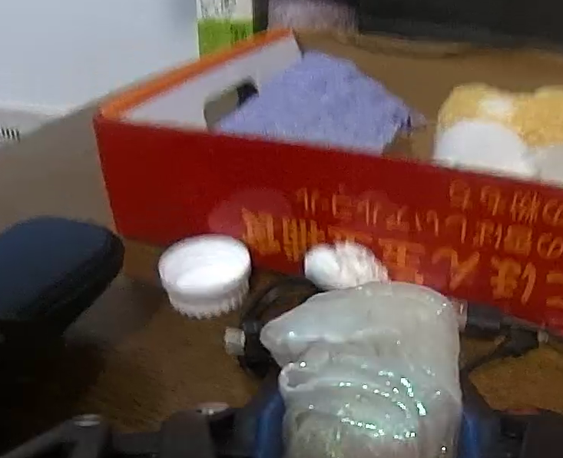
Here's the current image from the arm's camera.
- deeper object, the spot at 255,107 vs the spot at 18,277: The spot at 255,107.
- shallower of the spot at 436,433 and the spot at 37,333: The spot at 436,433.
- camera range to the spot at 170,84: 32.6 cm.
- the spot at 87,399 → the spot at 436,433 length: 15.1 cm.
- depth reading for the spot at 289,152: 23.1 cm.
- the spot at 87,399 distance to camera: 21.1 cm.
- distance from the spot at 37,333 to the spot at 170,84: 20.0 cm.
